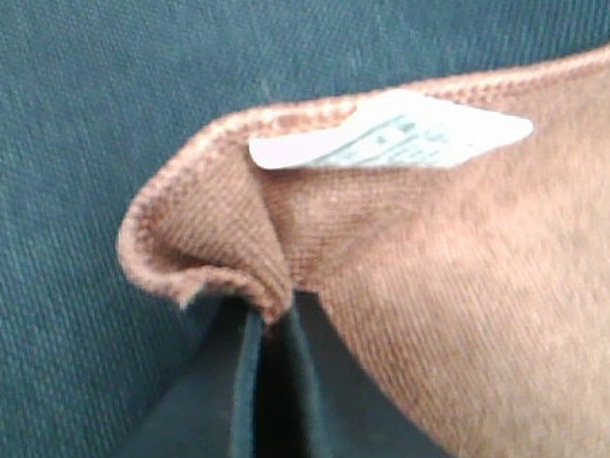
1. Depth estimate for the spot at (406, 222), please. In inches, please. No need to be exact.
5 inches.
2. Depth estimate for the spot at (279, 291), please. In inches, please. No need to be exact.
4 inches.
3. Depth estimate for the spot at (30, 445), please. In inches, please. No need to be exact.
5 inches.
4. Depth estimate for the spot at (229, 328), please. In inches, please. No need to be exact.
4 inches.
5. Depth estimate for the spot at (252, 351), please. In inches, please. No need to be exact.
4 inches.
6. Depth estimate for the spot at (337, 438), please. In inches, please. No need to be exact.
3 inches.
